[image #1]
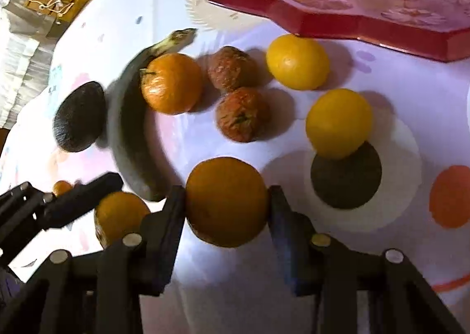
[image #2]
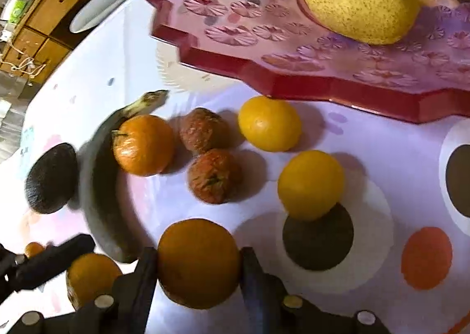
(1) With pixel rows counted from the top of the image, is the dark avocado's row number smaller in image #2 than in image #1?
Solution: No
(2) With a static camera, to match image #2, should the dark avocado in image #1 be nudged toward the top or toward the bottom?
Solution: Toward the bottom
